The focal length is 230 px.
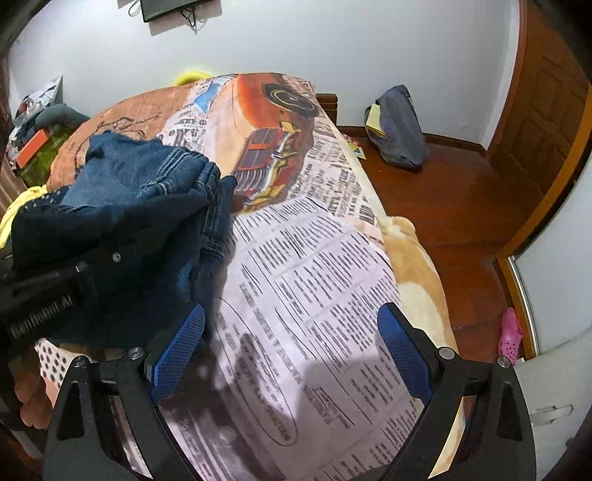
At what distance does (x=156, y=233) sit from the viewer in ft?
0.436

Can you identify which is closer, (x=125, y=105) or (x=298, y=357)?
(x=298, y=357)

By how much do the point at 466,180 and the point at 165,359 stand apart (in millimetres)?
1621

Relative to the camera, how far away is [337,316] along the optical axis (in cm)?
16.5

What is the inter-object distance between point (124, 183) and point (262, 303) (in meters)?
0.177

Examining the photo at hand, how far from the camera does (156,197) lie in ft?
0.433

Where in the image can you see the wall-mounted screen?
[173,8]

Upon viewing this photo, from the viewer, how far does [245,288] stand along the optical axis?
0.620 ft

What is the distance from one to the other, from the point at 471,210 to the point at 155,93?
148.7cm

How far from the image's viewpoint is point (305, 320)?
0.165 m

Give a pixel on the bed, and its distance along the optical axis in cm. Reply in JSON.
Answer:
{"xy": [315, 259], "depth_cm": 20.1}

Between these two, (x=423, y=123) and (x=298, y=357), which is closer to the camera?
(x=298, y=357)

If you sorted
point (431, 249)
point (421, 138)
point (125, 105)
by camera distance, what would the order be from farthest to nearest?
1. point (421, 138)
2. point (431, 249)
3. point (125, 105)

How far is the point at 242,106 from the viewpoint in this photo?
41.0 cm

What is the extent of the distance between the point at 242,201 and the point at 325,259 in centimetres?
13.7

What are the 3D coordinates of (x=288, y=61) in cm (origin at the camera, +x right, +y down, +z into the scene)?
(-0.3, -98.4, 93.9)

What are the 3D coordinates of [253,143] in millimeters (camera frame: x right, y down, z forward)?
(-63, -180, 372)

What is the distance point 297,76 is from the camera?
101.3 centimetres

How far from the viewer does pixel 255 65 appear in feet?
3.111
